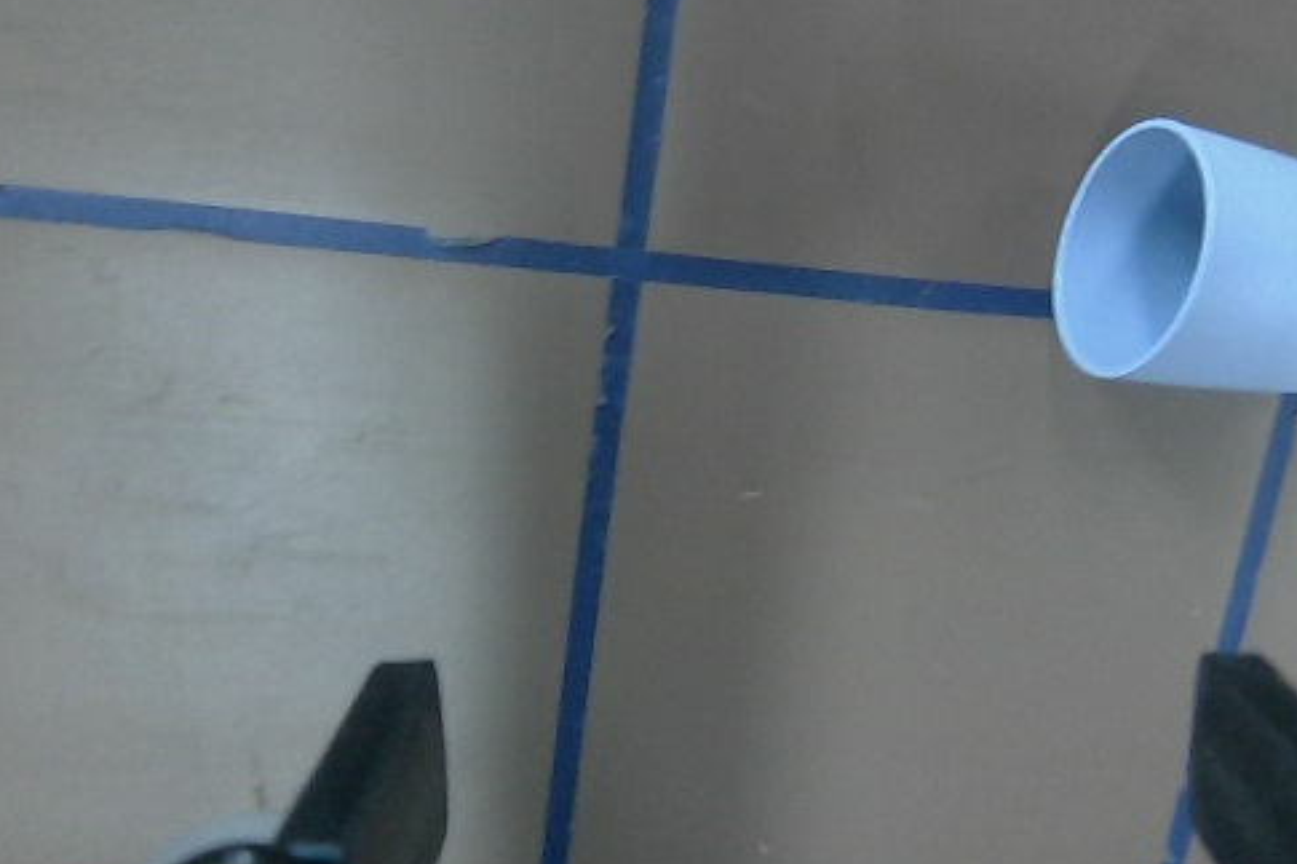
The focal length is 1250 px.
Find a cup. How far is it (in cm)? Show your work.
Pixel: (1223, 263)
Edges: (1250, 389), (1273, 152)
Apparent span = √((1273 - 1250)² + (389 - 152)²) = 238 px
Physical span ≈ 6.9 cm
Distance from the camera = focal length × physical span / apparent span = 1250 × 6.9 / 238 = 36.2 cm
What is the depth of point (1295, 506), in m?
0.45
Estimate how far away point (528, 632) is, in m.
0.42
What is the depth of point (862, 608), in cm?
43.7
